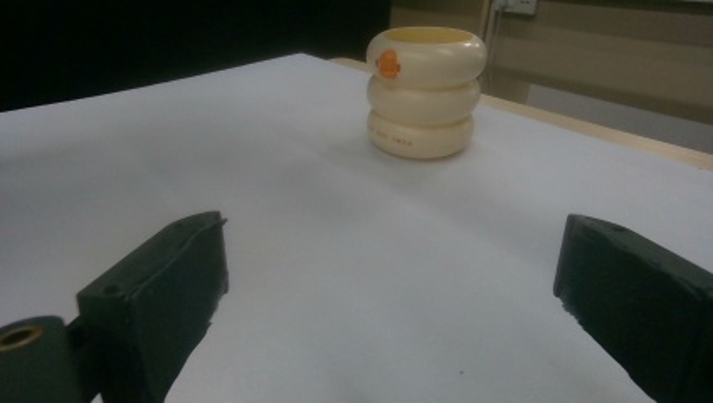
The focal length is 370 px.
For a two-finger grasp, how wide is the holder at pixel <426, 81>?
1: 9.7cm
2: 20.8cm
1: 9.7cm
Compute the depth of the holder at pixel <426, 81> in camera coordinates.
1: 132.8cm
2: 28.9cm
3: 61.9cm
2: 28.9cm
